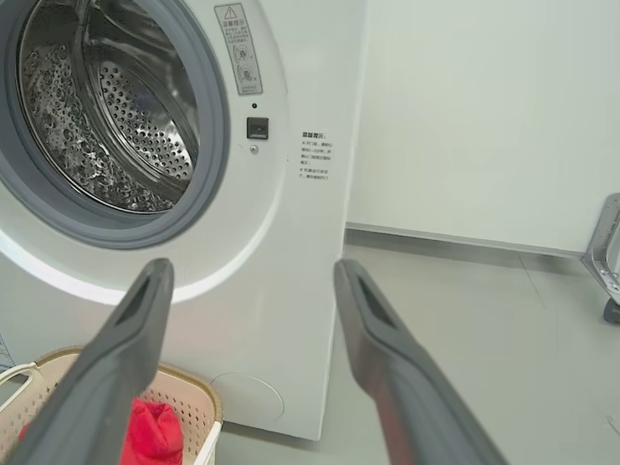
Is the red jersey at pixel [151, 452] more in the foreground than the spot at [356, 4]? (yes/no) No
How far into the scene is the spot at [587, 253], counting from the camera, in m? The z-distance from the camera to the spot at [587, 253] is 1.073 meters.
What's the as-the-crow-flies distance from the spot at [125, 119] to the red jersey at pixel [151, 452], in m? The estimated distance from the red jersey at pixel [151, 452] to the spot at [125, 119] is 0.644 meters.
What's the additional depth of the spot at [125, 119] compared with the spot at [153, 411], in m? The camera's distance to the spot at [125, 119] is greater than its distance to the spot at [153, 411] by 0.291 meters.
